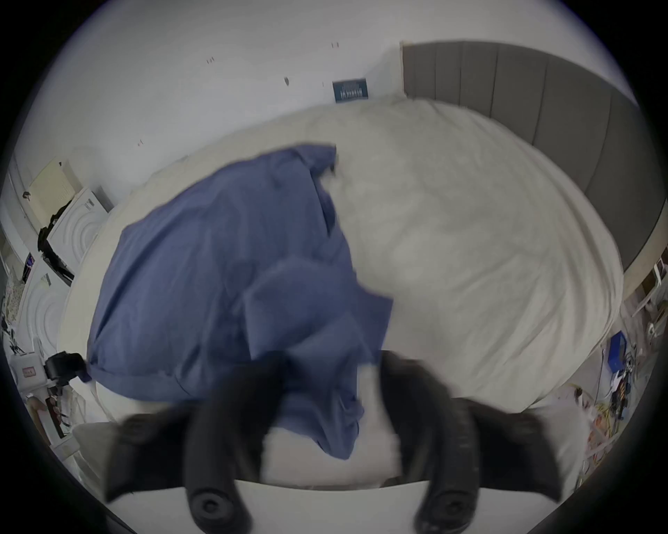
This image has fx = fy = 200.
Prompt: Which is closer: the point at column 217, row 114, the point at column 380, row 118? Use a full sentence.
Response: Between the point at column 217, row 114 and the point at column 380, row 118, the one more in the foreground is the point at column 380, row 118.

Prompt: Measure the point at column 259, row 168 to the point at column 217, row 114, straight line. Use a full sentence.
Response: A straight line from the point at column 259, row 168 to the point at column 217, row 114 would be 35.8 inches long.

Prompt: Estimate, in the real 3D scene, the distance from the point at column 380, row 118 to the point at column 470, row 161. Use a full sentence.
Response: Taking depth into account, the point at column 380, row 118 and the point at column 470, row 161 are 11.9 inches apart.

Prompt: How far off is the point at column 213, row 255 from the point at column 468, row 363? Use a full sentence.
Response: The distance from the point at column 468, row 363 to the point at column 213, row 255 is 12.4 inches.

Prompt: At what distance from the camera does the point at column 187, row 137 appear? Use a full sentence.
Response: Measured from the camera, the point at column 187, row 137 is 30.0 inches away.

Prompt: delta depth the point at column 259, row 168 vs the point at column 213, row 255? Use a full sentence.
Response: The point at column 259, row 168 is more remote from the camera than the point at column 213, row 255 by 2.7 inches.

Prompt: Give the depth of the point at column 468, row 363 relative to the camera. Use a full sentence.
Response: The point at column 468, row 363 lies at roughly 5.2 inches from the camera.

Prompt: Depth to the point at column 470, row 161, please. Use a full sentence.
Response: The depth of the point at column 470, row 161 is 10.2 inches.

